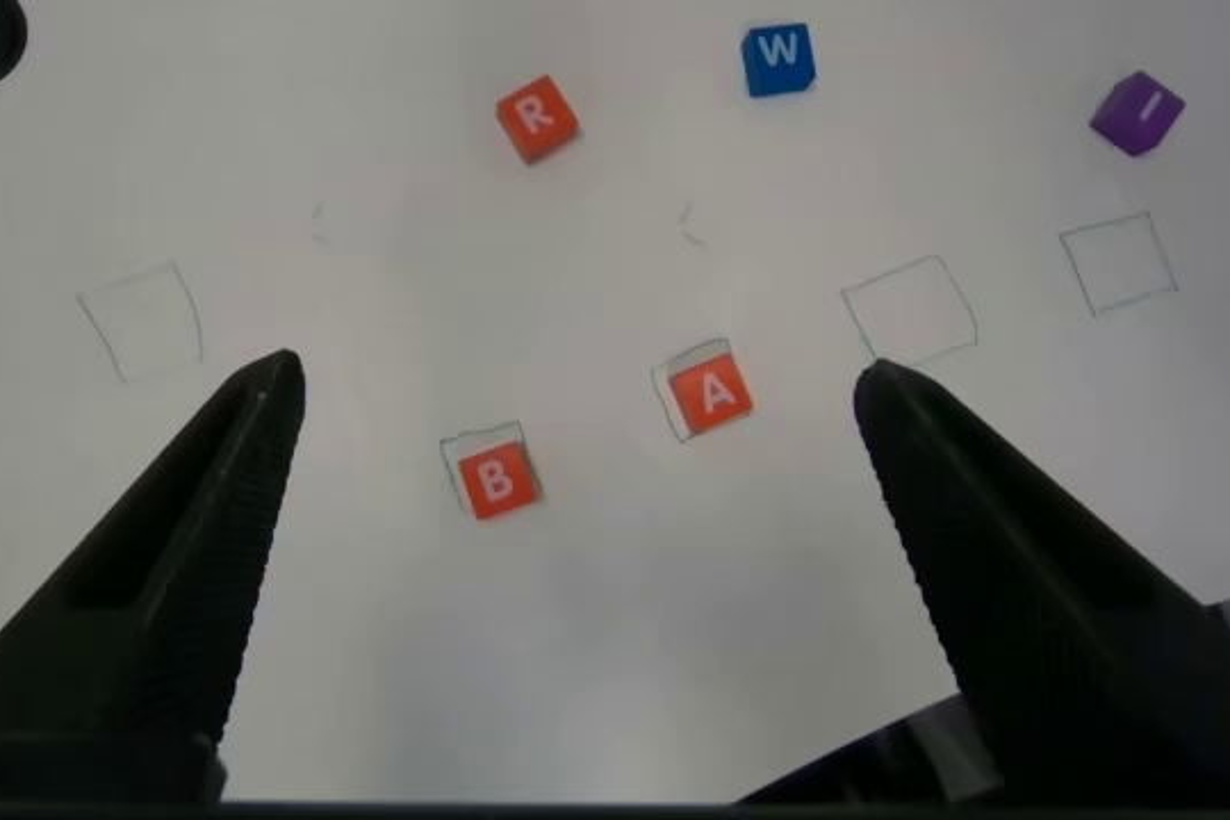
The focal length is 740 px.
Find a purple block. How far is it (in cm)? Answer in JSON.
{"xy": [1140, 110], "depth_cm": 37.3}
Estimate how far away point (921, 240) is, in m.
0.378
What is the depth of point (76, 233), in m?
0.360
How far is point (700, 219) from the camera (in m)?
0.374
